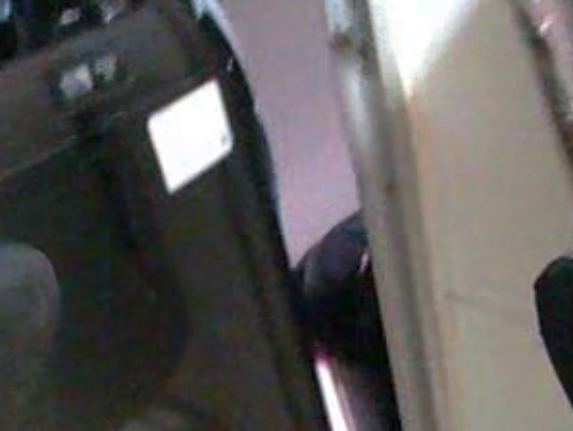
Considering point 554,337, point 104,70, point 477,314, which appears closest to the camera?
point 554,337

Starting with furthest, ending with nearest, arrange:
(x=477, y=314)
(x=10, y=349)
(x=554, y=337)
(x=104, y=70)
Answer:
(x=477, y=314) → (x=104, y=70) → (x=554, y=337) → (x=10, y=349)

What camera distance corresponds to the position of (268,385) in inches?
20.98

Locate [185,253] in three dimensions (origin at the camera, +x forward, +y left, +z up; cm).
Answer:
(46.4, 6.1, -2.2)

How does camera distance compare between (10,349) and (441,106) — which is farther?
(441,106)

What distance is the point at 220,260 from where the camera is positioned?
487 millimetres

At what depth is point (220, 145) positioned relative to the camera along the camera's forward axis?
0.480 meters

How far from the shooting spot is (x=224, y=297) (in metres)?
0.492

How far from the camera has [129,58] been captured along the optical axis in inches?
16.80

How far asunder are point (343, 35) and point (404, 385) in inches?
11.37

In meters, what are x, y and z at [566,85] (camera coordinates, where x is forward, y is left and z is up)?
(0.262, -0.092, 0.043)

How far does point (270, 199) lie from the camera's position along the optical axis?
1.727 ft

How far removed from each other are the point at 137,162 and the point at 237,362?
15.5 centimetres

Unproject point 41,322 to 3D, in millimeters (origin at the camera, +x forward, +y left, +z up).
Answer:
(94, 30, -13)

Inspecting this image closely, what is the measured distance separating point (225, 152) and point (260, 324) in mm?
118

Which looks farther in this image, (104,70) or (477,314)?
(477,314)

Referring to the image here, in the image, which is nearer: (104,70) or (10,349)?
(10,349)

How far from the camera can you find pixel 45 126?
38.8 cm

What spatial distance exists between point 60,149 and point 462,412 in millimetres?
365

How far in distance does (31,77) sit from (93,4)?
0.367 ft

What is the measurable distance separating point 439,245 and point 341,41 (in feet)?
0.494

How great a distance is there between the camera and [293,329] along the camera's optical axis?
543 mm

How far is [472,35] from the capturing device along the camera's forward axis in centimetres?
43.7
